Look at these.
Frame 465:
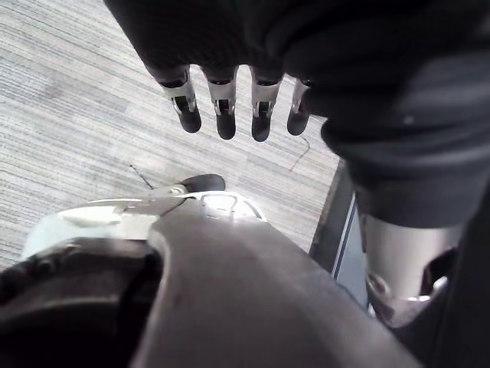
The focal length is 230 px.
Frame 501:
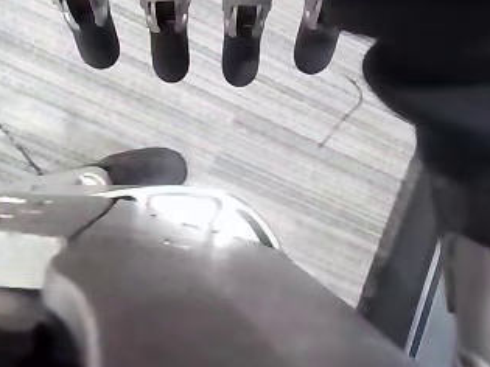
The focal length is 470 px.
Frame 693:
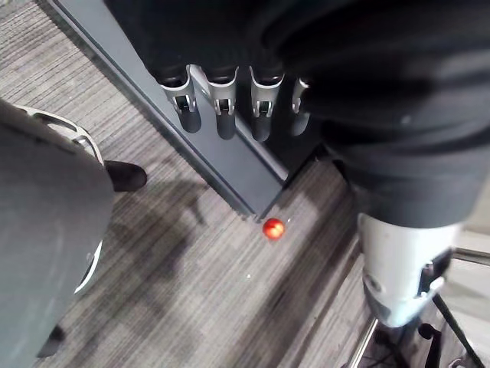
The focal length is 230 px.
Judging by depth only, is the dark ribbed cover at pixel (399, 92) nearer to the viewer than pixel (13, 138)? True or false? True.
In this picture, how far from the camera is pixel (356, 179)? 7.4 cm.
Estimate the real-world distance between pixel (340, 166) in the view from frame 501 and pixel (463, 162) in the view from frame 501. 58.4 cm.
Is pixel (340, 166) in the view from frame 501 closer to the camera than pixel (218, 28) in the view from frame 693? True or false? False.
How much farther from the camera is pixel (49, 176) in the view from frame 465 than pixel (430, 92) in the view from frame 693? 45.9 cm.
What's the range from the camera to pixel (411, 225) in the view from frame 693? 7.4 cm.
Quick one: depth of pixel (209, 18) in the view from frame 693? 6.4 cm.
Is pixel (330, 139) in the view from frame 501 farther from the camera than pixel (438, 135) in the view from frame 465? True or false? True.
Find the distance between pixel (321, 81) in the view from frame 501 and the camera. 64.2 cm.
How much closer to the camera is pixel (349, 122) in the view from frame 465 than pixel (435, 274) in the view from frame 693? 2.4 cm.
